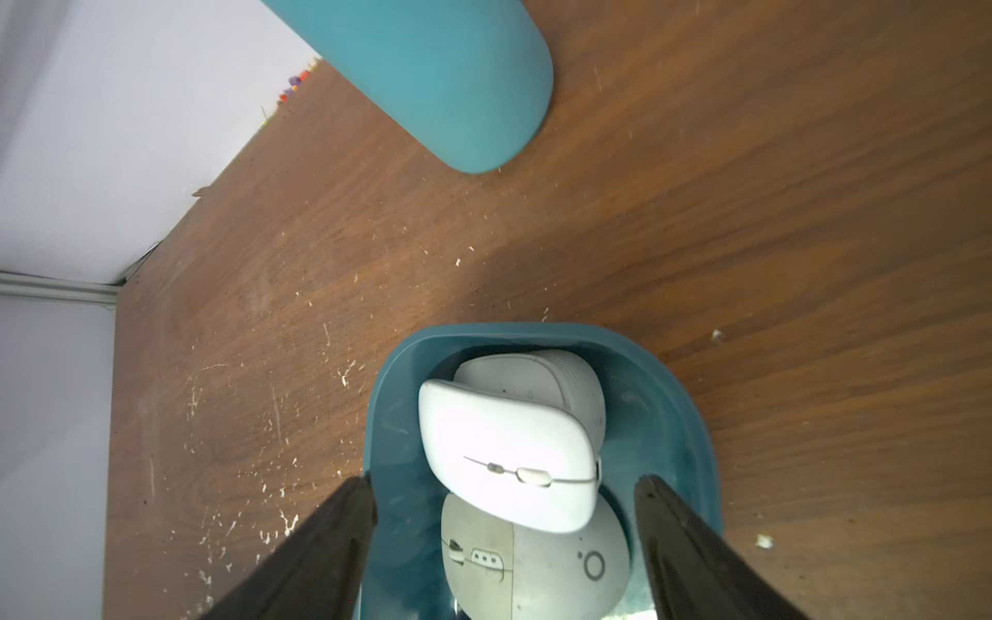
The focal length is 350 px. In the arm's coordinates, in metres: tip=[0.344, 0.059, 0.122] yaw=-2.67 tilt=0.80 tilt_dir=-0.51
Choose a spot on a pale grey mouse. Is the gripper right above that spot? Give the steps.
Pale grey mouse: pixel (537, 564)
Spot straight below the gripper: (567, 456)
Gap right in the image: about -0.022 m
Gap up in the image: about -0.050 m
Image right, in the arm's axes = (cos(yaw), sin(yaw)) = (cos(-2.67), sin(-2.67)) = (-0.891, -0.454)
Image up, in the arm's axes = (-sin(yaw), cos(yaw)) = (0.454, -0.891)
Move = gap right * image right + gap up * image up = -0.022 * (-0.891, -0.454) + (-0.050) * (0.454, -0.891) = (-0.003, 0.055) m
New position = tip + move = (0.344, 0.059) + (-0.003, 0.055) = (0.341, 0.114) m
Distance to move = sqrt((-0.003)^2 + 0.055^2) = 0.055 m
Lined up (within 0.02 m)? 0.055 >= 0.02, so no
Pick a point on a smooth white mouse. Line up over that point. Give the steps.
Smooth white mouse: pixel (510, 455)
Spot straight below the gripper: (567, 456)
Gap right in the image: about -0.026 m
Gap up in the image: about -0.002 m
Image right, in the arm's axes = (cos(yaw), sin(yaw)) = (cos(-2.67), sin(-2.67)) = (-0.891, -0.454)
Image up, in the arm's axes = (-sin(yaw), cos(yaw)) = (0.454, -0.891)
Move = gap right * image right + gap up * image up = -0.026 * (-0.891, -0.454) + (-0.002) * (0.454, -0.891) = (0.022, 0.014) m
New position = tip + move = (0.344, 0.059) + (0.022, 0.014) = (0.366, 0.073) m
Distance to move = sqrt(0.022^2 + 0.014^2) = 0.026 m
Lined up already (within 0.02 m)? 0.026 >= 0.02, so no
